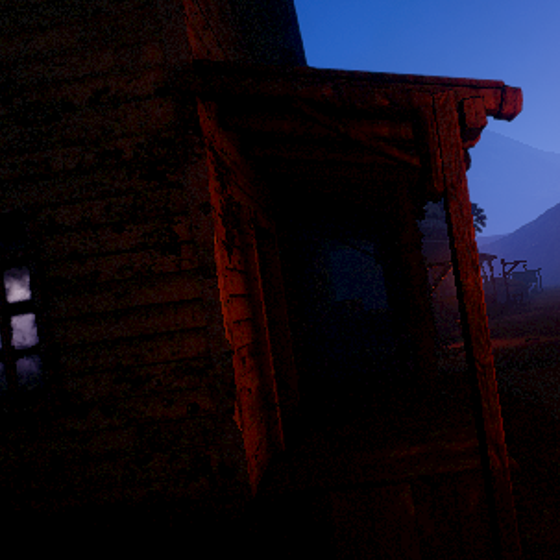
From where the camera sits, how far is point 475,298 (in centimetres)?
399

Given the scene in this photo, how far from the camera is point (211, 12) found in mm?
5776

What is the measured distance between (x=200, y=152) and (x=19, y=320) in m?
1.92

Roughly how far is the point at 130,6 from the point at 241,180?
1940 millimetres

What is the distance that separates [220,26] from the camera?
6213 millimetres

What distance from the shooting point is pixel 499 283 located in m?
48.6

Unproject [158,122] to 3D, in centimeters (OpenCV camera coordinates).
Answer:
(-88, -115, 447)

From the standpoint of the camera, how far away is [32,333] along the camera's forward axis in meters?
4.75

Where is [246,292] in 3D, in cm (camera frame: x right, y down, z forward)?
(-28, 12, 536)

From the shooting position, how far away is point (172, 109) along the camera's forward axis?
14.6 feet

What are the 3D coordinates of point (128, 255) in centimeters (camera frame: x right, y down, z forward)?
(-110, -17, 450)

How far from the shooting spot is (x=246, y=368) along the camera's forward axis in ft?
16.0

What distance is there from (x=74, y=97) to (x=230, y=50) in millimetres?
2556

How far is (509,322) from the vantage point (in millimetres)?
27021

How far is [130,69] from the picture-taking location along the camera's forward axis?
451cm
